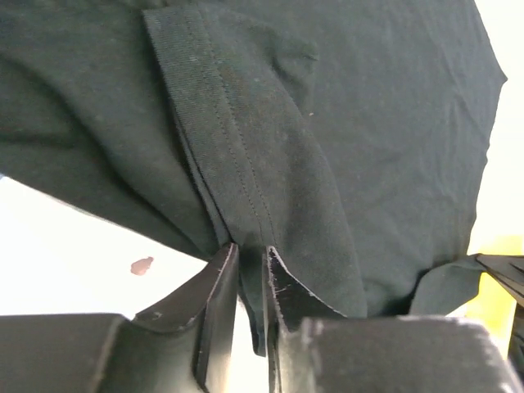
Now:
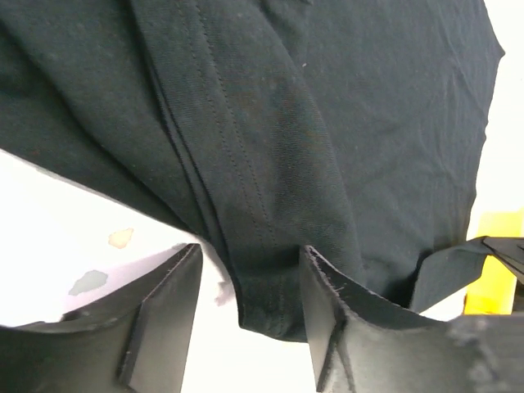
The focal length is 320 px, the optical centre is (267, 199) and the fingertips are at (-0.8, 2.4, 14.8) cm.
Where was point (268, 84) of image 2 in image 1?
[282, 136]
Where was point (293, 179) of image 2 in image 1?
[302, 216]
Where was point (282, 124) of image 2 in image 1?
[293, 169]
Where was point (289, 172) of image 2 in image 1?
[299, 210]
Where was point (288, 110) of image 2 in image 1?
[298, 157]
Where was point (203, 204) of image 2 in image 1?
[220, 238]
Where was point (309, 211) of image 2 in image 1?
[316, 244]
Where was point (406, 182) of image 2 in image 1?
[406, 207]
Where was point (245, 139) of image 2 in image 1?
[261, 184]
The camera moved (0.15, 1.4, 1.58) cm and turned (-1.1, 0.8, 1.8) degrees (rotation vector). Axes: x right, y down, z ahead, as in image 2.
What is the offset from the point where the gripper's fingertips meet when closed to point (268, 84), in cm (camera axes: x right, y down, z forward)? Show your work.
In image 1: (282, 136)
Lens distortion: small
Corrected for the turn = (282, 136) rotated by (1.1, -0.8, -1.8) degrees = (275, 129)
Shift in y = 129 - 84 = 45 px
Pixels from centre = 129 - 199 = -70 px
Depth = (focal length × move down - pixels from centre × move ahead) / shift = (320 × 1.4 - (-70) × 1.58) / 45 = (448 - (-110.6)) / 45 = 558.6 / 45 = 12.4 cm
Right of the camera = (x - centre x) × depth / focal length = (268 - 267) × 12.4 / 320 = 0.0 cm
Down from the camera = (y - centre y) × depth / focal length = (84 - 199) × 12.4 / 320 = -4.5 cm
From the fingertips = (right, down, depth) - fingertips = (0.0, -4.5, 12.4) - (-0.8, 2.4, 14.8) = (0.8, -6.9, -2.4) cm
Would closing now pinch that exact spot? no
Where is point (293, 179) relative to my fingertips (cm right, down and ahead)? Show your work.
In image 1: (302, 216)
Lens distortion: small
Corrected for the turn = (302, 216) rotated by (1.1, -0.8, -1.8) degrees = (298, 209)
Shift in y = 209 - 179 = 30 px
Pixels from centre = 209 - 199 = 10 px
Depth = (focal length × move down - pixels from centre × move ahead) / shift = (320 × 1.4 - 10 × 1.58) / 30 = (448 - 15.8) / 30 = 432.2 / 30 = 14.4 cm
Right of the camera = (x - centre x) × depth / focal length = (293 - 267) × 14.4 / 320 = 1.2 cm
Down from the camera = (y - centre y) × depth / focal length = (179 - 199) × 14.4 / 320 = -0.9 cm
From the fingertips = (right, down, depth) - fingertips = (1.2, -0.9, 14.4) - (-0.8, 2.4, 14.8) = (2.0, -3.3, -0.4) cm
Would closing now pinch that exact spot? no
